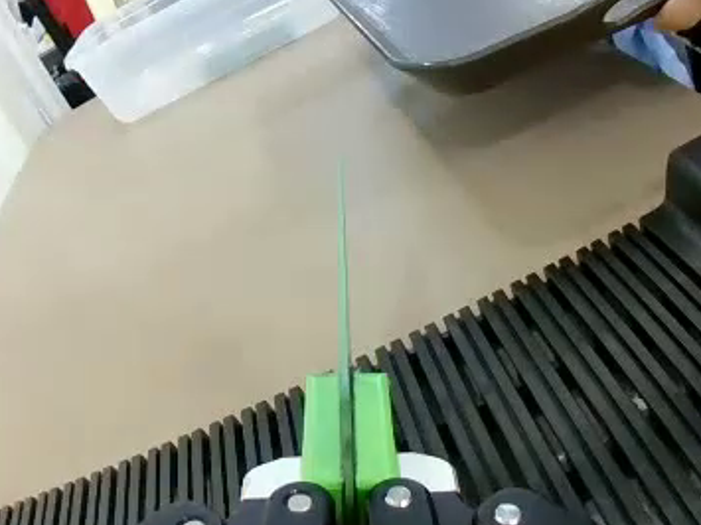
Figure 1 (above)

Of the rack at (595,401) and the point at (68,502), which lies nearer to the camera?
rack at (595,401)
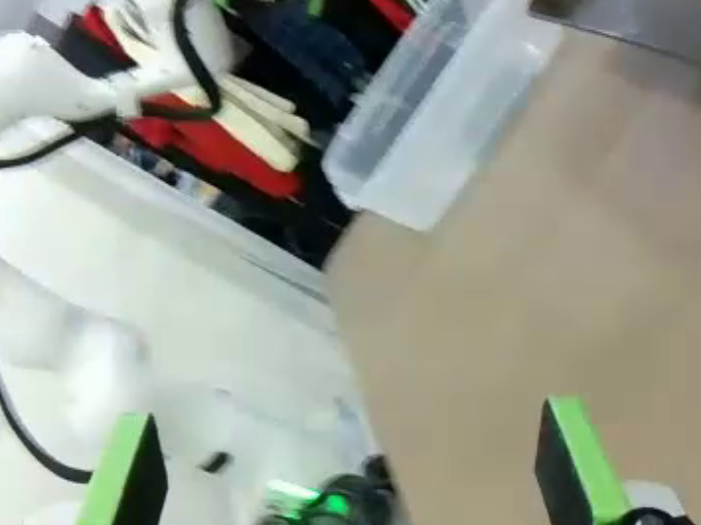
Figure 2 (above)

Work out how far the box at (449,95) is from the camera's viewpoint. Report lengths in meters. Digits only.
0.735
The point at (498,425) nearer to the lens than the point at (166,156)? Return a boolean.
True
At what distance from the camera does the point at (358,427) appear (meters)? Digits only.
1.033
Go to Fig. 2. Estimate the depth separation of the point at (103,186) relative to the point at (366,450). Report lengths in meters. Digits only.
1.047
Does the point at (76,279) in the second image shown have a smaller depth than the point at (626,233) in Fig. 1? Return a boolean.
False
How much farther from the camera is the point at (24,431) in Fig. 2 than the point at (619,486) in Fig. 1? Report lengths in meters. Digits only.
0.720
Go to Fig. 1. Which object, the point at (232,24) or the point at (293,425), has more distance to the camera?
point at (232,24)
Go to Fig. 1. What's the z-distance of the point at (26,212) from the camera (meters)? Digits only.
0.712
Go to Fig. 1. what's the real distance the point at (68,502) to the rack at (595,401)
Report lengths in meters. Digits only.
0.229
